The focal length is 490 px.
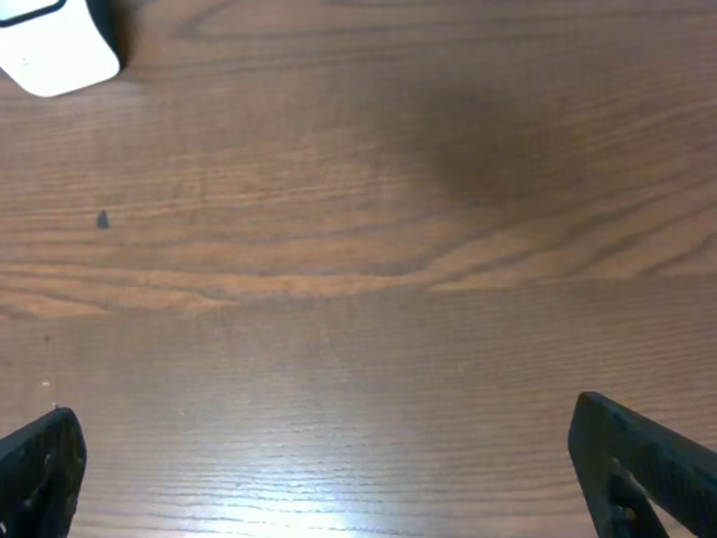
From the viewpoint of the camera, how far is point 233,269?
1.203 feet

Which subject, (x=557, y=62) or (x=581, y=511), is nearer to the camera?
(x=581, y=511)

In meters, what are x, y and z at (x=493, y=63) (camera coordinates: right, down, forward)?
(0.104, -0.160, 0.385)

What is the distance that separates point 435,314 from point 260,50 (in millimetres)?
262

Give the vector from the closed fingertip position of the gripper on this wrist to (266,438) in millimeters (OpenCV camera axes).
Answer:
(-57, 87, 247)

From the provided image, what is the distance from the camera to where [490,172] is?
36.8cm

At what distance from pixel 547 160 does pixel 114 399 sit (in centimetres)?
37.0

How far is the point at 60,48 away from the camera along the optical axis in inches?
14.15

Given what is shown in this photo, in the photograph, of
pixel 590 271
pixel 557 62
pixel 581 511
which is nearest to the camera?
pixel 581 511

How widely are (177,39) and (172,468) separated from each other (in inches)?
13.93

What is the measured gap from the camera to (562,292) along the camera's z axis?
0.349 m

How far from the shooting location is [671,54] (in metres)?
0.377

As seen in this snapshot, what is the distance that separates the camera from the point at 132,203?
383mm

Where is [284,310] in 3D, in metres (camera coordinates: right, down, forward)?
(-0.056, 0.031, 0.358)

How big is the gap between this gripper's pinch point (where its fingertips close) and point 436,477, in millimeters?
265

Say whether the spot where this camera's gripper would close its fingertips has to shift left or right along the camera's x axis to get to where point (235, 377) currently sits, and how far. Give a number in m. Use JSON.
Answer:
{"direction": "left", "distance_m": 0.082}

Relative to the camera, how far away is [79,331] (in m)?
0.365

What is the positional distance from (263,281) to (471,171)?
0.578 feet

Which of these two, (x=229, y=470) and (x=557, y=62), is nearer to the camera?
(x=229, y=470)

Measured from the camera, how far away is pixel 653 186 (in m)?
0.359

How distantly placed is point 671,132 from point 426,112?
0.174 metres

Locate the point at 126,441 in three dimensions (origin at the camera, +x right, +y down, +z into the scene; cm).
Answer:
(-17.3, 12.9, 34.7)

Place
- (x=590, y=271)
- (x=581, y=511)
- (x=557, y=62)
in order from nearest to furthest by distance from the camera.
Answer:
(x=581, y=511)
(x=590, y=271)
(x=557, y=62)

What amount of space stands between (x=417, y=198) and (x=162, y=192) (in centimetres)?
20.5

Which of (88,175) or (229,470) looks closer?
(229,470)

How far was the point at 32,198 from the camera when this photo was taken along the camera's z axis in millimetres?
391

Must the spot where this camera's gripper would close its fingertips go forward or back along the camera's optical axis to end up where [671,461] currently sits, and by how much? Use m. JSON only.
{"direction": "back", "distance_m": 0.021}
